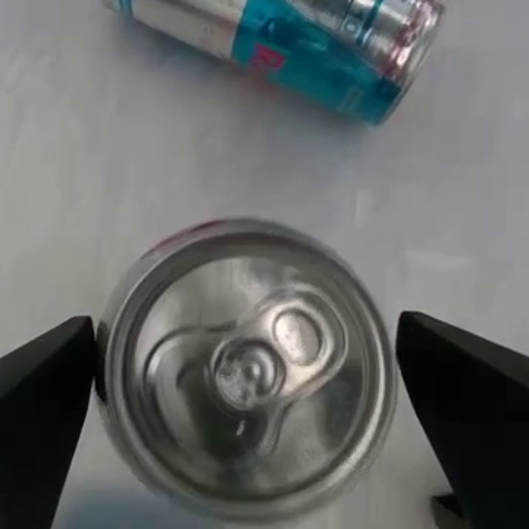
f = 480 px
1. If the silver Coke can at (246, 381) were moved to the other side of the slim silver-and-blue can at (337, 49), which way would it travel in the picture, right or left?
right
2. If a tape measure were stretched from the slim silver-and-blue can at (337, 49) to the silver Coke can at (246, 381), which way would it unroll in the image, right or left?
left
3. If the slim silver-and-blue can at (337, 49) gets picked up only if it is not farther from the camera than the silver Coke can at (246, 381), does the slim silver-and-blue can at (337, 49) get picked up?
no
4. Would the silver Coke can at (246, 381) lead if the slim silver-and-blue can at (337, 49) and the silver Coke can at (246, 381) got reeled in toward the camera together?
yes
